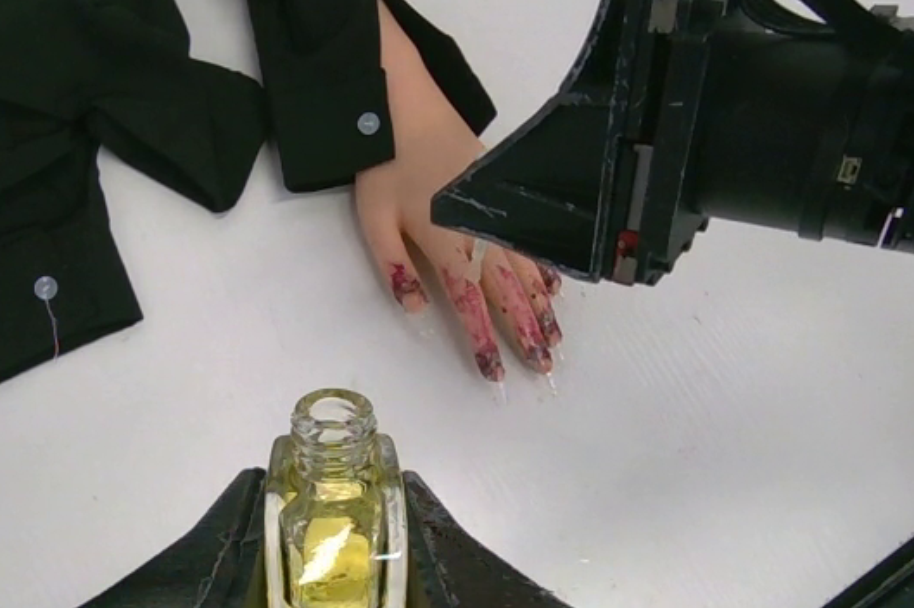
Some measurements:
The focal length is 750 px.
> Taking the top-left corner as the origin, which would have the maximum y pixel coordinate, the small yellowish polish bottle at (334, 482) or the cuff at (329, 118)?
the small yellowish polish bottle
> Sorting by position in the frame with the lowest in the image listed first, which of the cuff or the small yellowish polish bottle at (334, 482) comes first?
the small yellowish polish bottle
